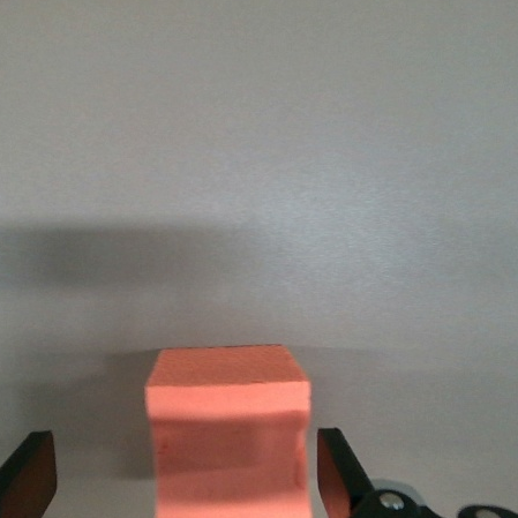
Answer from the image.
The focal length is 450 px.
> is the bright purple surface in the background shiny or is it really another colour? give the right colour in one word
grey
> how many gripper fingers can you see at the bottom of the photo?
two fingers
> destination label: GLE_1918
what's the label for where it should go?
the destination label is GLE_1918.
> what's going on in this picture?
an orange block is sitting on a plain surface with a dark gripper around it.
> Where does the orange block located at 229,447 sit laterally compared with the fingertips (cm)?
1.5 cm right
